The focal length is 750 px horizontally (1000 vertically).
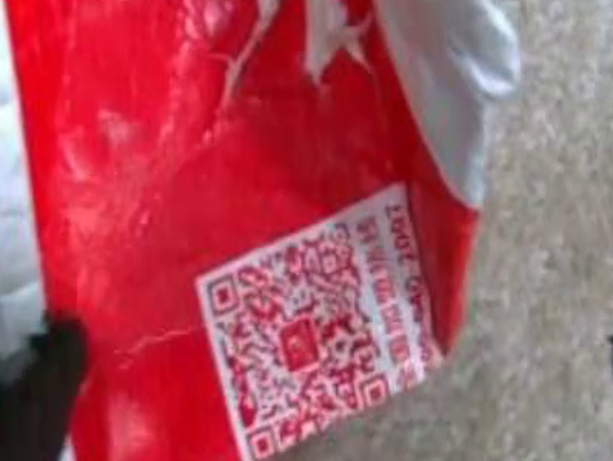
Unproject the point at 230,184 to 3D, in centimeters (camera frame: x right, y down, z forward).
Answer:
(-1.3, -0.5, 12.7)

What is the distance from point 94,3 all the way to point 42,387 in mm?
46

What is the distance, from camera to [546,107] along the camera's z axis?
0.510 feet

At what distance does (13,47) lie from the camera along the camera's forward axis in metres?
0.12

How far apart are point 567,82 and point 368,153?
5.0 centimetres

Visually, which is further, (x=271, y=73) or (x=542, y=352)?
(x=542, y=352)

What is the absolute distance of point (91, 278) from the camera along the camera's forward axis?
11.8 centimetres

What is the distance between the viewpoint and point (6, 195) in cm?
11.3

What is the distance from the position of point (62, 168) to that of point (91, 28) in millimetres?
17

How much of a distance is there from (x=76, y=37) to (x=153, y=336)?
0.120ft

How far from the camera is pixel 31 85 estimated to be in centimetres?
11.7

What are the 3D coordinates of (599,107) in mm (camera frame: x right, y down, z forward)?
(61, -19, 162)

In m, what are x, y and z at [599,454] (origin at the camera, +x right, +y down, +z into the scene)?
(0.064, 0.037, 0.163)

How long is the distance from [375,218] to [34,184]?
0.06m

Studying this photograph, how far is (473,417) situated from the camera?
0.484 ft

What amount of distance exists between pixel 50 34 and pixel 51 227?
0.02 metres

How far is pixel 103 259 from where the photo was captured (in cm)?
11.9

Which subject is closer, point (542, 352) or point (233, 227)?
point (233, 227)

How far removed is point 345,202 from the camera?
0.13m

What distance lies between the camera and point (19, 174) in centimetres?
11.4
